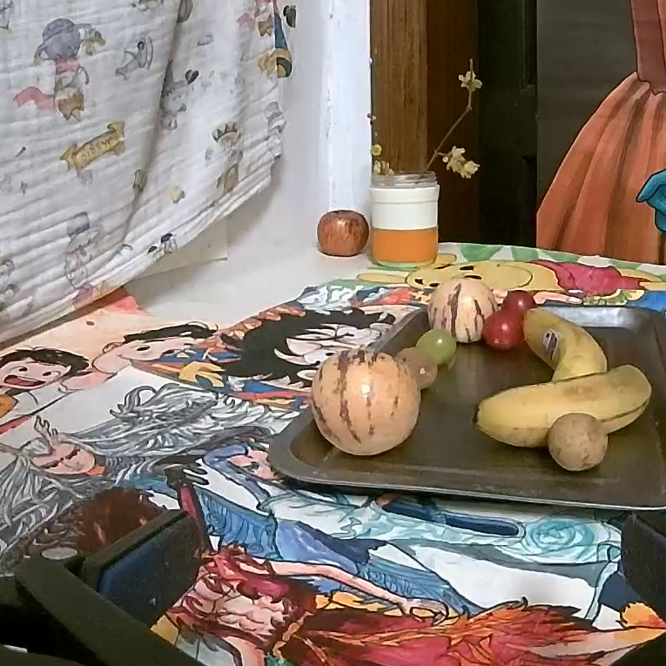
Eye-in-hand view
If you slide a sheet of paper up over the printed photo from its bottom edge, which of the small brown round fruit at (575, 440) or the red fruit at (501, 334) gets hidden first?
The small brown round fruit.
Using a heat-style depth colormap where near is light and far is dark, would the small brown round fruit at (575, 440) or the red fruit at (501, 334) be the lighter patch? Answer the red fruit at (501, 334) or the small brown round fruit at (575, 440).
The small brown round fruit.
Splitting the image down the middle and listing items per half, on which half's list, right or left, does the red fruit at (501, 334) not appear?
Left.
